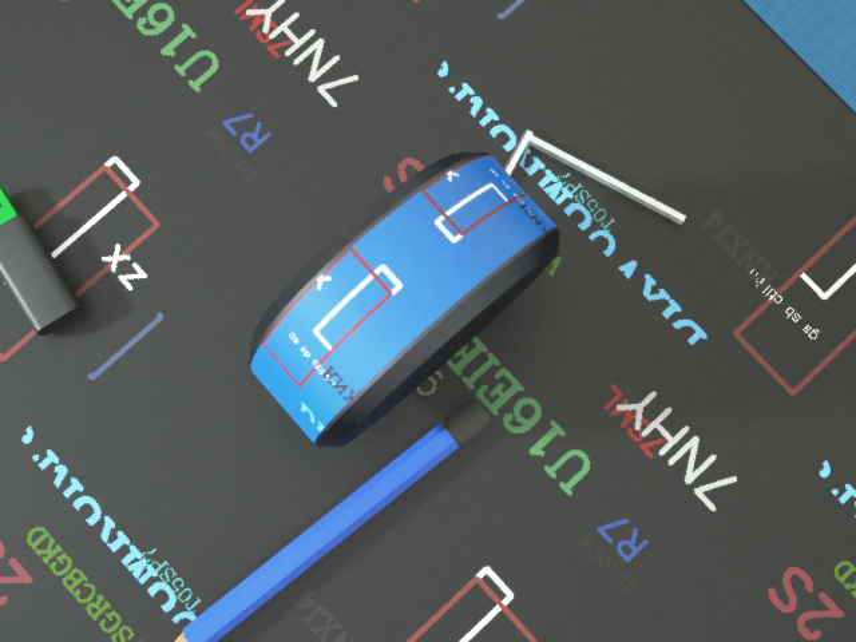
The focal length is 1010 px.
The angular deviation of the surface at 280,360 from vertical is 37°.
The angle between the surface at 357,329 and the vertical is 68°.
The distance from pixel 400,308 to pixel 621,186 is 12 cm.
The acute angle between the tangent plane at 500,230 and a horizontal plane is 37°.
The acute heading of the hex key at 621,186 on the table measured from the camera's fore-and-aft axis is 66°.
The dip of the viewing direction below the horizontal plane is 83°.
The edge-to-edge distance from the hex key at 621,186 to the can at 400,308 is 2 cm.
